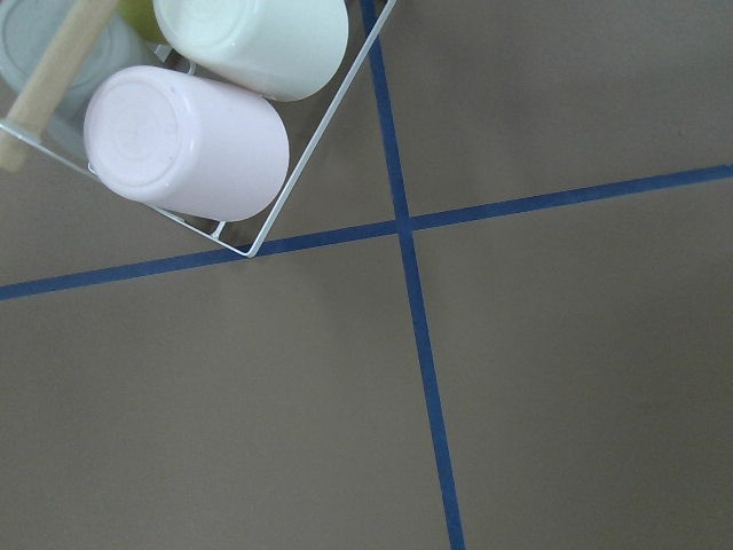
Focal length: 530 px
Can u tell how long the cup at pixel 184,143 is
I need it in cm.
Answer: 10.0 centimeters.
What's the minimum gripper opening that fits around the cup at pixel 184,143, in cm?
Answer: 6.2 centimeters.
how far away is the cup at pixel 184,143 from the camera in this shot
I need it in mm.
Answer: 234 millimeters.
